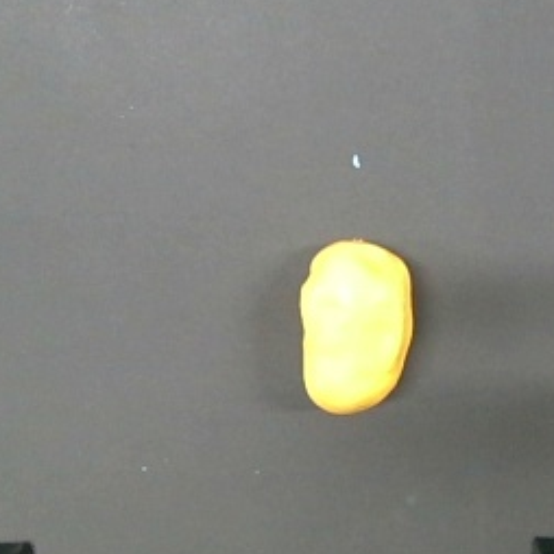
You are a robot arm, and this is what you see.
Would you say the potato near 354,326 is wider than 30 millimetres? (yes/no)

yes

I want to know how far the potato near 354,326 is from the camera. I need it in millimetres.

It's 422 millimetres away.

